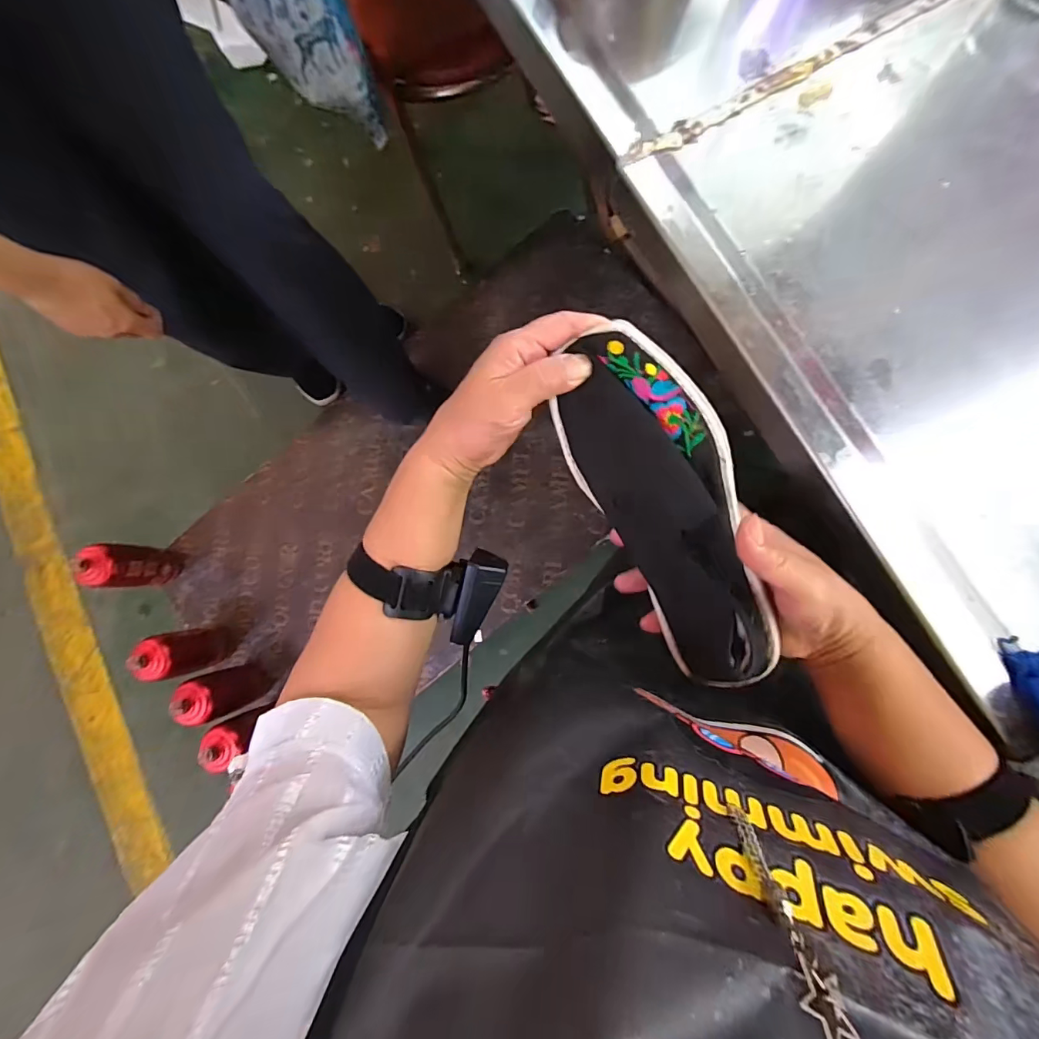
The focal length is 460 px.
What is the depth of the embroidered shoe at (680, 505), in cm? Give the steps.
Edges: (583, 335), (771, 674)
Real size parallel to the image plane ≈ 23.8 cm
Size in the image = √((771 - 583)² + (674 - 335)²) = 388 px
Distance = focal length · real size / size in the image = 460 · 23.8 / 388 = 28.2 cm
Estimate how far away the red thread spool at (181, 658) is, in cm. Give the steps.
Edges: (127, 665), (235, 639)
Real size parallel to the image plane ≈ 21.7 cm
Size in the image = √((235 - 127)² + (665 - 639)²) = 111 px
Distance = focal length · real size / size in the image = 460 · 21.7 / 111 = 89.9 cm
